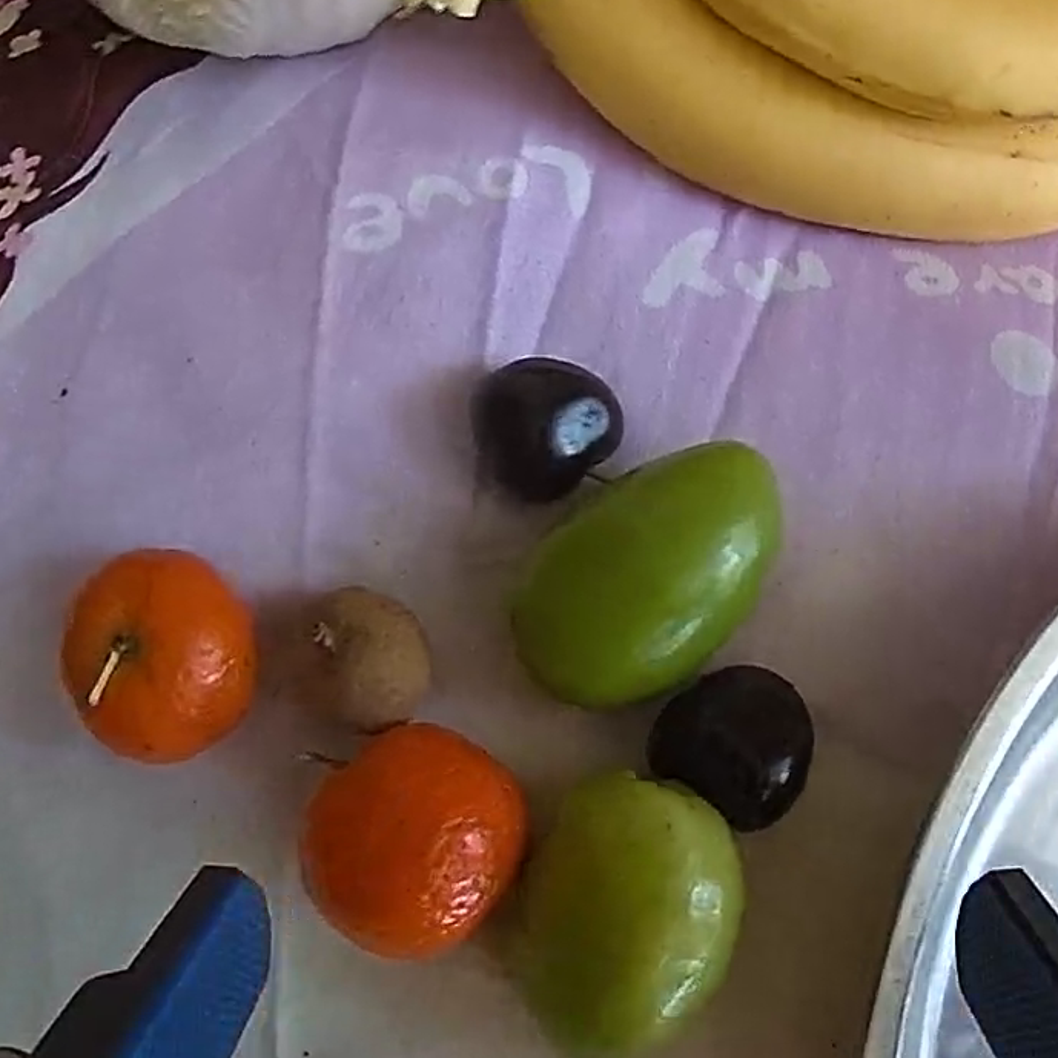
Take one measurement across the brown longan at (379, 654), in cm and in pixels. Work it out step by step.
Real span ≈ 1.8 cm
Edges: (326, 669), (427, 642)
Span in the image = √((427 - 326)² + (669 - 642)²) = 105 px
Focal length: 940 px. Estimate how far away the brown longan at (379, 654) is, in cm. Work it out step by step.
Depth = focal length · real span / span in the image = 940 · 1.8 / 105 = 16.1 cm
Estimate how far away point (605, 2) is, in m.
0.163
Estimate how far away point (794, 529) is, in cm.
18.8
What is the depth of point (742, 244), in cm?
19.9
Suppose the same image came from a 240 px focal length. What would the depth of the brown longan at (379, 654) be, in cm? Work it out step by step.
Depth = focal length · real span / span in the image = 240 · 1.8 / 105 = 4.1 cm
